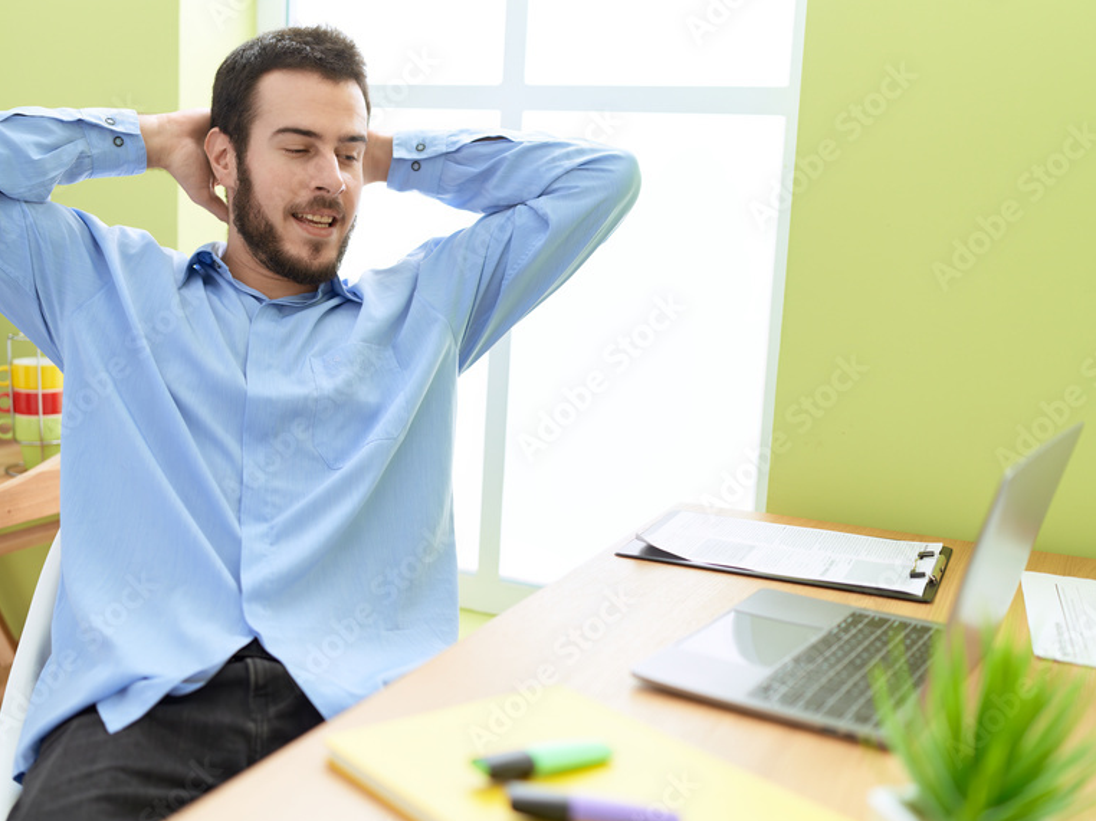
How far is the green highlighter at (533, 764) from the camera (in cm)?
77.2
